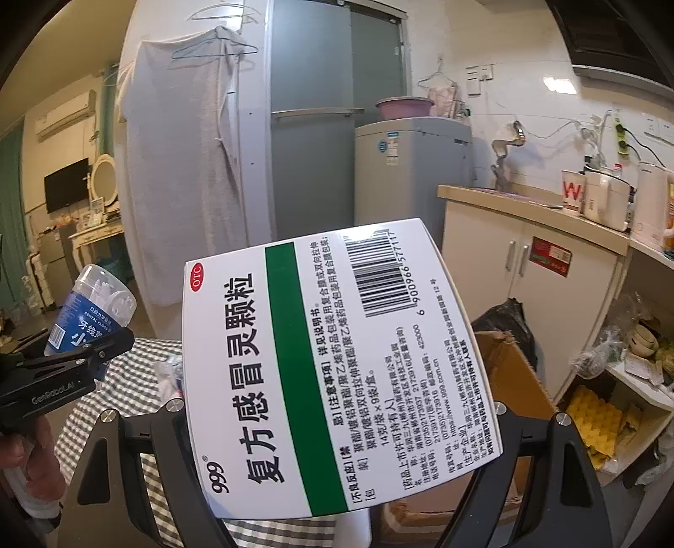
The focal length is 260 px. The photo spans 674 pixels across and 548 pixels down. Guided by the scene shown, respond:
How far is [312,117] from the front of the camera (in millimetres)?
1139

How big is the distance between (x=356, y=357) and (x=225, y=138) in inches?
46.45

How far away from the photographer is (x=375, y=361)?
0.061 m

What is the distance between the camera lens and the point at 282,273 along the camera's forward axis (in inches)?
2.76

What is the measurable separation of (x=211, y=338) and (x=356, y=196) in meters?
1.368

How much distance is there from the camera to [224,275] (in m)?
0.070

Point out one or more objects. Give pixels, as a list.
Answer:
- shelf (622,391)

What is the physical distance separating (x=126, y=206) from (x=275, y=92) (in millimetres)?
894

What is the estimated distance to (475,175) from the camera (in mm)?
1077

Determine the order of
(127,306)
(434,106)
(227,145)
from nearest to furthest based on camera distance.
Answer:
(127,306)
(227,145)
(434,106)

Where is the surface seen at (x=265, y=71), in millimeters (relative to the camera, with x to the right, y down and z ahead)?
(-349, -1037, 923)

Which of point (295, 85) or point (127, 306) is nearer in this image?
point (127, 306)

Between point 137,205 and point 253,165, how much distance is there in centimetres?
58.1

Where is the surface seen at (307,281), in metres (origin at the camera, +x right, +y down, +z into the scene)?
(-0.008, -0.001, 0.069)

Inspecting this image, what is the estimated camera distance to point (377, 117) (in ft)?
4.214

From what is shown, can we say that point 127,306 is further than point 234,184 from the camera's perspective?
No

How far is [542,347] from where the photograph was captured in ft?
2.086

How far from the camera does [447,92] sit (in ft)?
3.527
